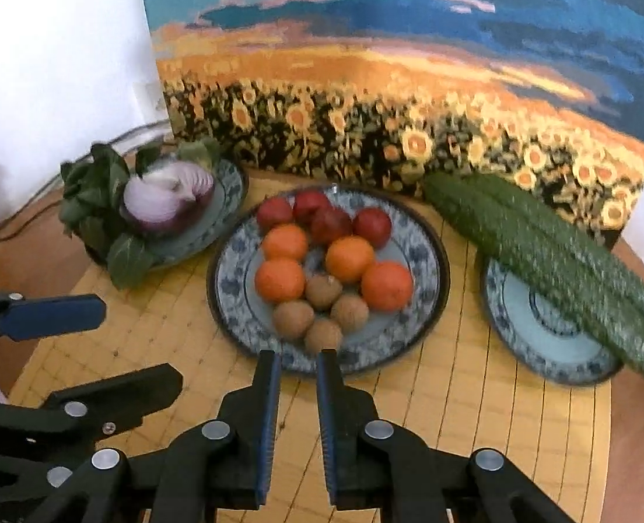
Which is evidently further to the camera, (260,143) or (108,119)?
(108,119)

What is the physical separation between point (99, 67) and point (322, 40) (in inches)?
11.48

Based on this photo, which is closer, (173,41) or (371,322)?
(371,322)

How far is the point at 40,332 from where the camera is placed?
0.127 m

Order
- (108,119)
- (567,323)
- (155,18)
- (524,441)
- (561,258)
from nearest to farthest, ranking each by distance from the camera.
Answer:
(524,441) → (561,258) → (567,323) → (155,18) → (108,119)

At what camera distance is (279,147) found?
13.59 inches

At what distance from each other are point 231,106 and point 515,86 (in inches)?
10.35

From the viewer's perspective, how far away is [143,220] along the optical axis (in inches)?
10.10

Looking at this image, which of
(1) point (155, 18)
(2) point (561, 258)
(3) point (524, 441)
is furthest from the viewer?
(1) point (155, 18)

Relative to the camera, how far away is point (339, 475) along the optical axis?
0.069 m

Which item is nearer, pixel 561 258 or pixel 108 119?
pixel 561 258

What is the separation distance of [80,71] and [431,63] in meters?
0.399

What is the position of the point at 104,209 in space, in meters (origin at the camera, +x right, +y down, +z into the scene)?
(-0.175, -0.043, 0.249)

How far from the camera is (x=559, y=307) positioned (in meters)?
0.207

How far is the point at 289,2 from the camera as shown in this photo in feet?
0.774

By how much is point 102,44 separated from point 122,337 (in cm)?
35.0

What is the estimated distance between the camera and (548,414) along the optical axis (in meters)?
0.190

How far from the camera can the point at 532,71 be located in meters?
0.207

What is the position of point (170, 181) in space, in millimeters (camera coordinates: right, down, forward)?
(-129, -70, 283)

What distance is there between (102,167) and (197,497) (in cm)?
29.6

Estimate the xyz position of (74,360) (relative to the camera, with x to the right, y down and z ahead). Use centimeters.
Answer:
(-20.1, 8.1, 23.3)

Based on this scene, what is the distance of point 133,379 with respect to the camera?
10.4 centimetres

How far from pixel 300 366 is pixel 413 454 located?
0.496 feet
